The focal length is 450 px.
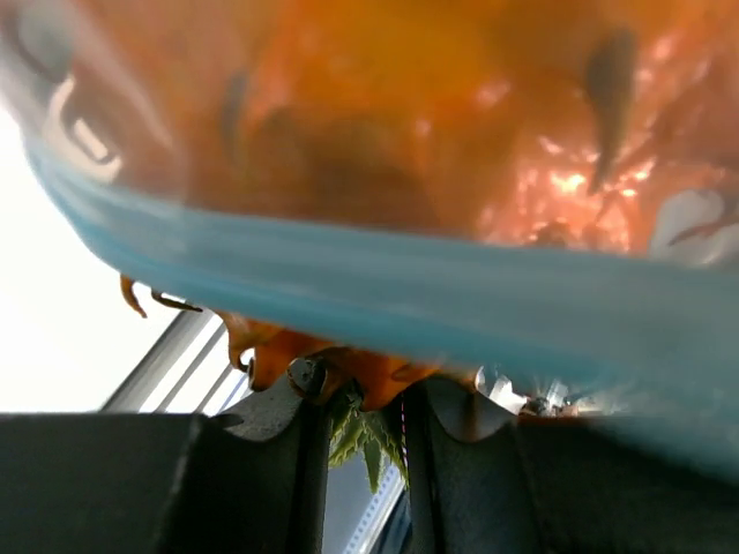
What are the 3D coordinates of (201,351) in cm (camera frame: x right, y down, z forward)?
(-10.7, 4.7, 28.7)

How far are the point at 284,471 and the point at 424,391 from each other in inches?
1.93

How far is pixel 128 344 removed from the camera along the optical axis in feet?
0.79

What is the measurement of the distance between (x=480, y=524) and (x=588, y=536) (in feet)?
0.05

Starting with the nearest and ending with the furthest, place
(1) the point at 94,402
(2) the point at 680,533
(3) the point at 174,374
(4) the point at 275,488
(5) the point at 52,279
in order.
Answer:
(2) the point at 680,533 → (4) the point at 275,488 → (5) the point at 52,279 → (1) the point at 94,402 → (3) the point at 174,374

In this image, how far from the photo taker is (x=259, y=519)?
0.05 metres

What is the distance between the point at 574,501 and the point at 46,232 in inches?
8.91

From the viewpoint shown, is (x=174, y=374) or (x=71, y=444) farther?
(x=174, y=374)

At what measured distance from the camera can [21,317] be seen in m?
0.19

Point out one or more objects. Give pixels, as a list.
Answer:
- zipper strip (404, 296)

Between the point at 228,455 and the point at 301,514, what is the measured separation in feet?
0.10

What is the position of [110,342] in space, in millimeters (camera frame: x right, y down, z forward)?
(-134, 34, 232)

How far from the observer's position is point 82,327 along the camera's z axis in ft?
0.71

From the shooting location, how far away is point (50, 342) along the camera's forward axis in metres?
0.21

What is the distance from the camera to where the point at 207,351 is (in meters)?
0.29

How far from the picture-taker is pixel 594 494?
0.03 meters

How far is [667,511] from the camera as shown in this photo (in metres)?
0.03

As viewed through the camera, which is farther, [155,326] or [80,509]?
[155,326]
